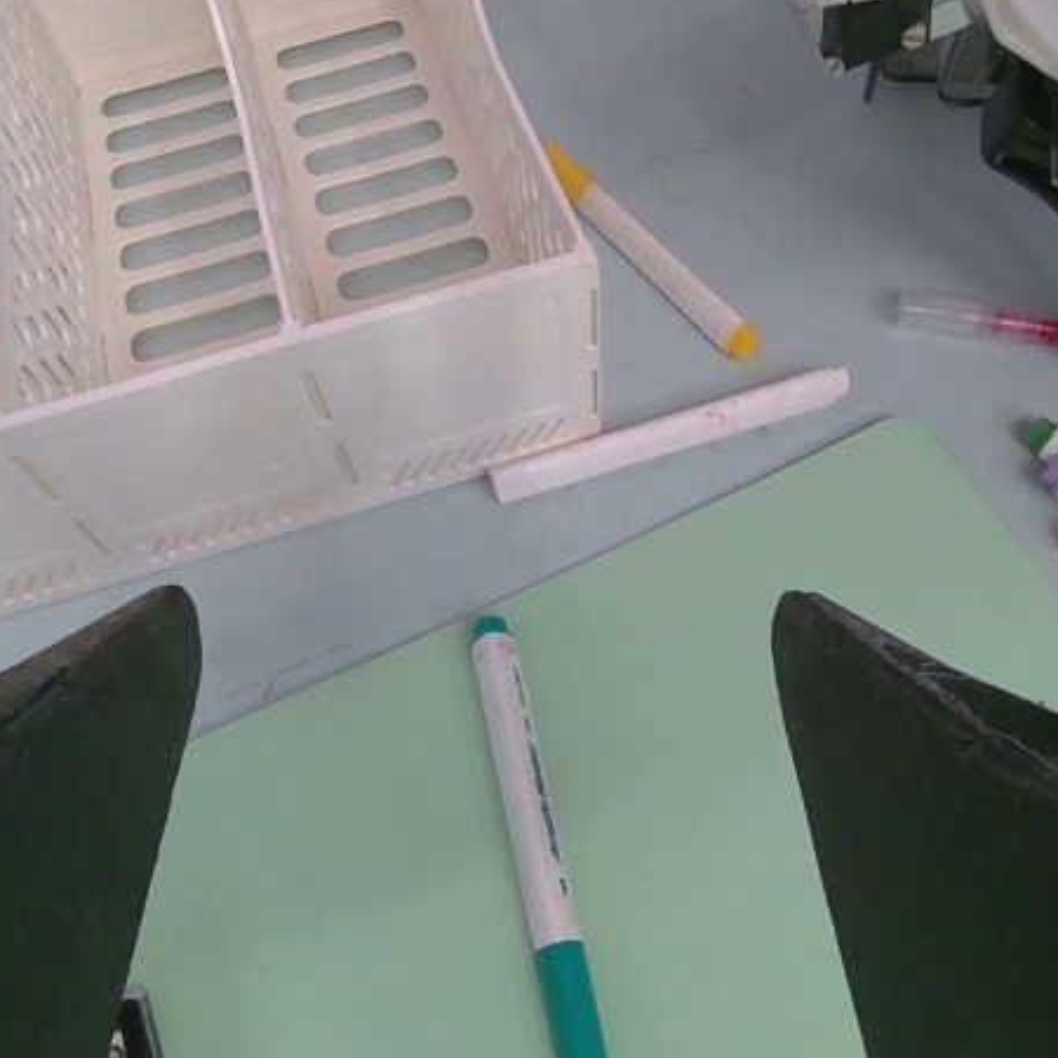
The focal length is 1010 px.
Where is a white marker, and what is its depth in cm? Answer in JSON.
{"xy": [765, 405], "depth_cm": 33.0}
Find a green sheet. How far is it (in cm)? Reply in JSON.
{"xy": [335, 927], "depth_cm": 27.1}
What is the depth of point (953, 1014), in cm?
9.3
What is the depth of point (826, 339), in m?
0.352
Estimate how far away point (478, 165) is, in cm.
40.4
